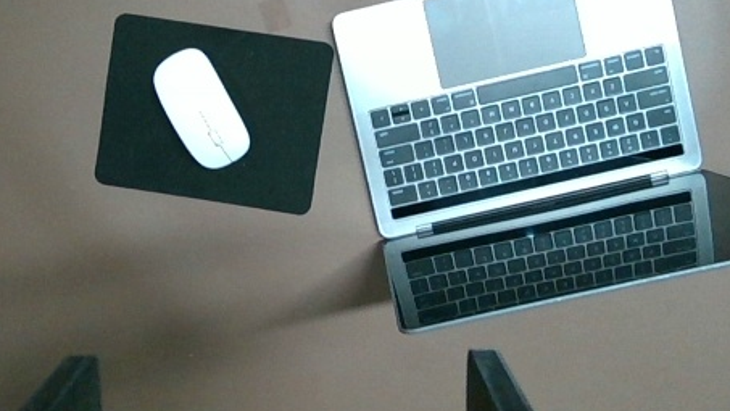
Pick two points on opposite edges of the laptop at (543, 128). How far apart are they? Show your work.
Physical size: about 30.2 cm
Opposite edges: (365, 165), (690, 99)
Apparent size = sqrt((690 - 365)^2 + (165 - 99)^2) = 332 px
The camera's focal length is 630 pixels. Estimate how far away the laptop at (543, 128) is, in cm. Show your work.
Depth = focal length * physical size / apparent size = 630 * 30.2 / 332 = 57.3 cm
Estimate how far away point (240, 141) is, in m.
0.567
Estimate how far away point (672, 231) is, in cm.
45.0
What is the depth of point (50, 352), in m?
0.601
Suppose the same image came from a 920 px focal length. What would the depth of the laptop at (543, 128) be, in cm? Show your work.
Depth = focal length * physical size / apparent size = 920 * 30.2 / 332 = 83.7 cm
